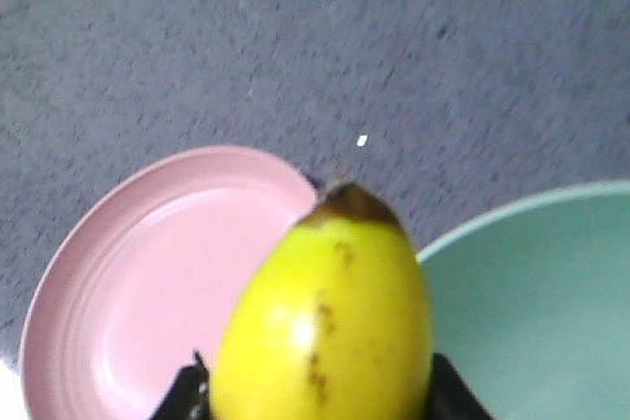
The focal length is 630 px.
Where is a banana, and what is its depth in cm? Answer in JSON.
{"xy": [319, 385], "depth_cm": 8.7}
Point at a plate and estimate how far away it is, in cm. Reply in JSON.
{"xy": [143, 282], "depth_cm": 38.9}
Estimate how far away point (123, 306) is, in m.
0.386
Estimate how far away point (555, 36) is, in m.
0.367
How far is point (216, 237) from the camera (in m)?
0.382
